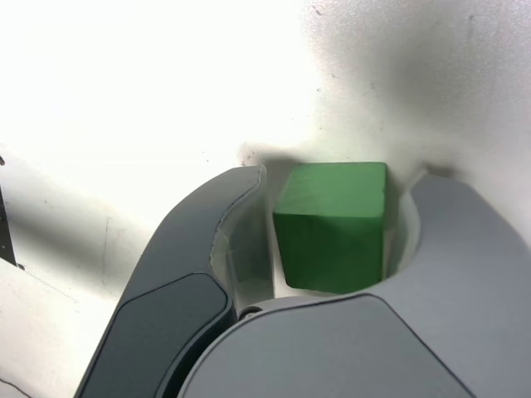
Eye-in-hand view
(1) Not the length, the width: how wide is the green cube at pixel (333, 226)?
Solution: 3.9 centimetres.
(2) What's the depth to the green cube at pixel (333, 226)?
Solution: 11.5 centimetres.
